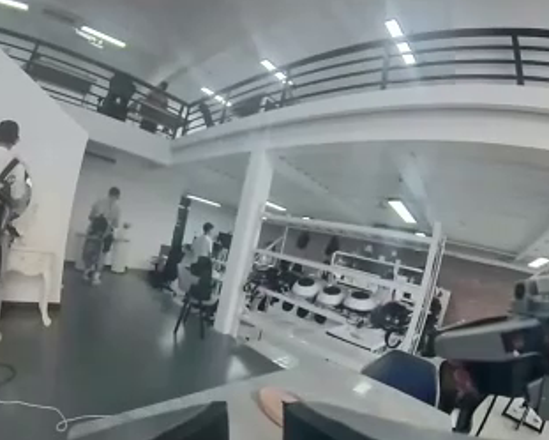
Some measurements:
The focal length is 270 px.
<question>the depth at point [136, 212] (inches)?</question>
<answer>Approximately 219.2 inches.</answer>
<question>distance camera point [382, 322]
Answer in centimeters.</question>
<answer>Estimated at 209.9 centimeters.</answer>
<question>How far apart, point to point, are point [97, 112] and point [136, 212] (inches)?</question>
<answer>Somewhere around 90.0 inches.</answer>
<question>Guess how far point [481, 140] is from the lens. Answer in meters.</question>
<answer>Close to 1.819 meters.</answer>
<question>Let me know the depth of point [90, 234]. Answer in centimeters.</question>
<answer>It's 373.3 centimeters away.</answer>
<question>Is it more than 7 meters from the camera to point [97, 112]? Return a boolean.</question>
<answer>False</answer>
